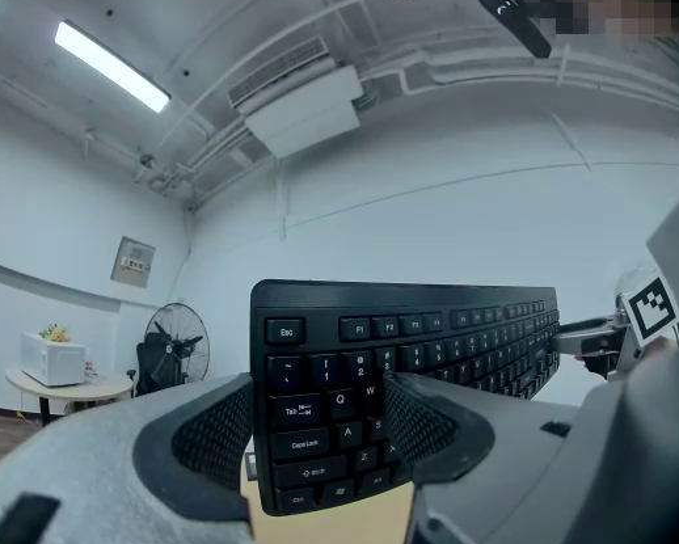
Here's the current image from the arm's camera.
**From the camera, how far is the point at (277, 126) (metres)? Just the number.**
1.38

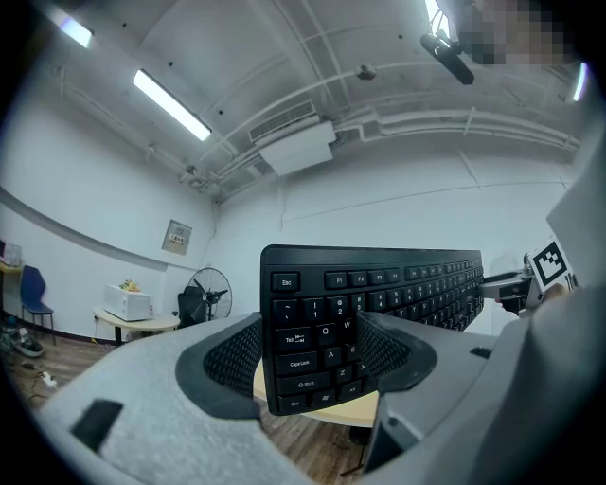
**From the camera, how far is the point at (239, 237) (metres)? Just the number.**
2.25

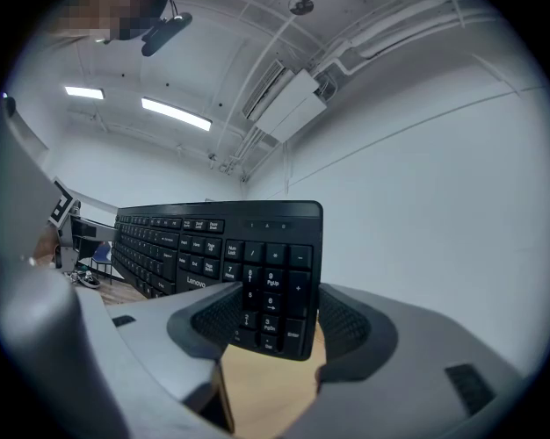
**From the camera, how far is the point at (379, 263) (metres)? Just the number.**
0.67

